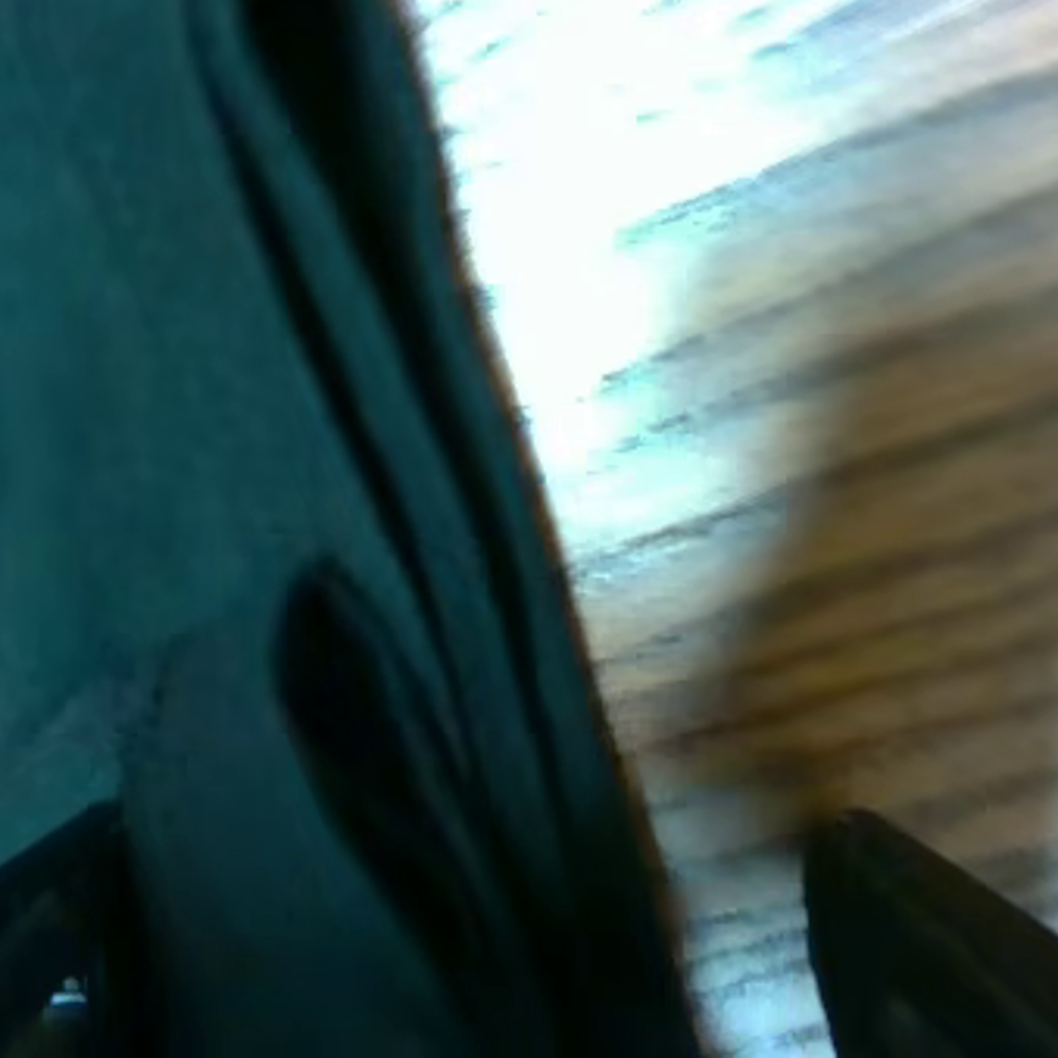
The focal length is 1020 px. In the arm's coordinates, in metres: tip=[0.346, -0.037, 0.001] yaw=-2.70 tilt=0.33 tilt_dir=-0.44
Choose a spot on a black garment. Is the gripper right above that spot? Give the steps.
Black garment: at (4, 460)
Going straight down, the gripper lands at: (495, 819)
Offset right in the image ~ -0.055 m
Offset up in the image ~ 0.035 m
Image right, in the arm's axes = (cos(yaw), sin(yaw)) = (cos(-2.70), sin(-2.70)) = (-0.904, -0.427)
Image up, in the arm's axes = (-sin(yaw), cos(yaw)) = (0.427, -0.904)
Move = offset right * image right + offset up * image up = -0.055 * (-0.904, -0.427) + 0.035 * (0.427, -0.904) = (0.065, -0.008) m
Goal = tip + move = (0.346, -0.037) + (0.065, -0.008) = (0.411, -0.045) m
Distance to move = sqrt(0.065**2 + (-0.008)**2) = 0.065 m
Lined up (within 0.02 m)? 0.065 >= 0.02, so no
